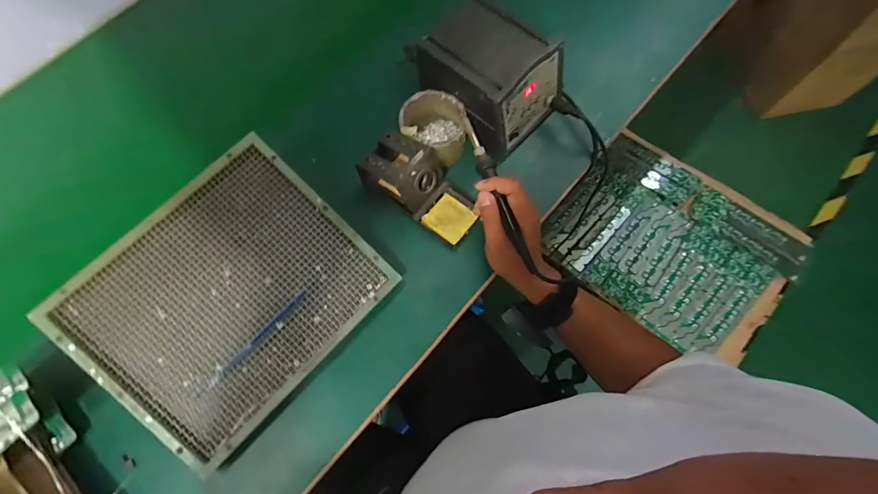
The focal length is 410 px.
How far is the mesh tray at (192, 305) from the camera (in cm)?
46.3
